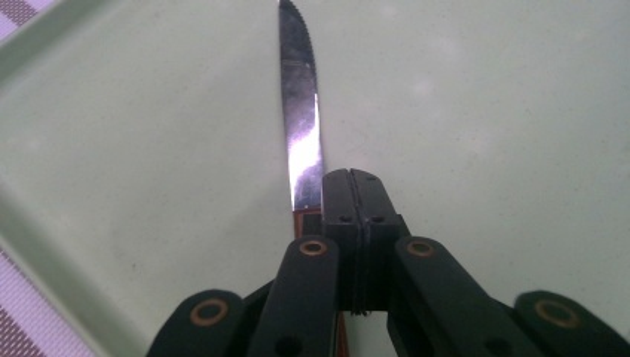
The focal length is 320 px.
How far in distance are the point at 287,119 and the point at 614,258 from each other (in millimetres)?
137

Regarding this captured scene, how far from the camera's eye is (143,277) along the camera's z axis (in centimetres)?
11.9

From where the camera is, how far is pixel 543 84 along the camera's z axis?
14.2cm

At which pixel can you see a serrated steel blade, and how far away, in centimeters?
(302, 112), 13.8 centimeters

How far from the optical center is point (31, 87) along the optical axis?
142 millimetres

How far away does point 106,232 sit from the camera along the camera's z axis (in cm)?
12.4

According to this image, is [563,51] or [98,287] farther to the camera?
[563,51]

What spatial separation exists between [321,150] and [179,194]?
6.0cm

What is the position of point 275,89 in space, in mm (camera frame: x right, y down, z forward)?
(-18, -39, 141)

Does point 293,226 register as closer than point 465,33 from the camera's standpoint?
Yes

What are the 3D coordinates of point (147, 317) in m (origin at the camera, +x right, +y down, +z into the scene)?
(-0.060, 0.050, 0.115)

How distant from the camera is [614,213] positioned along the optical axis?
126mm

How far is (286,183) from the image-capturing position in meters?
0.129

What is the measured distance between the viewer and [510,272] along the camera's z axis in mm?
120

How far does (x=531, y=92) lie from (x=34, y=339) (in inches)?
8.64

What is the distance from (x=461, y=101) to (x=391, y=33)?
0.149ft

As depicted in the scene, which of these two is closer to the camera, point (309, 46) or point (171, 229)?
point (171, 229)

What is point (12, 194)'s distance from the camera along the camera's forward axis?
12.7 cm
